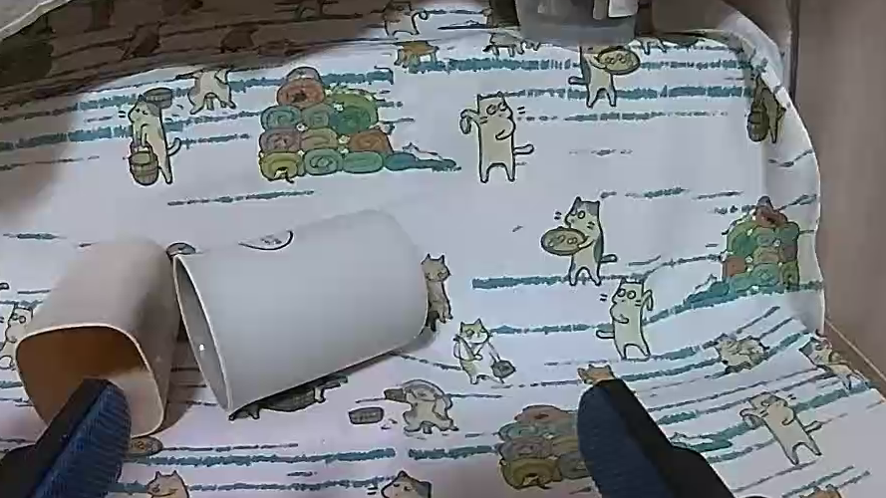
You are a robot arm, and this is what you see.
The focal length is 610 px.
To grasp the white cylindrical mug at pixel (285, 309), the gripper must open about 7.2 centimeters.
In camera coordinates, the beige cup at pixel (108, 323) has a depth of 25.6 centimeters.
Along the camera's viewing axis, the white cylindrical mug at pixel (285, 309) is 27.2 centimeters out.
